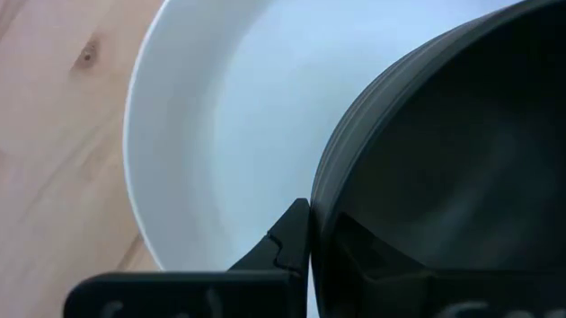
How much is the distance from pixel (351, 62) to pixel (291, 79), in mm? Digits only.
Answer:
39
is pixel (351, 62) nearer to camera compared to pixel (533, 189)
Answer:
No
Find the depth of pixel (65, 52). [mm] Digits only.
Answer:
152
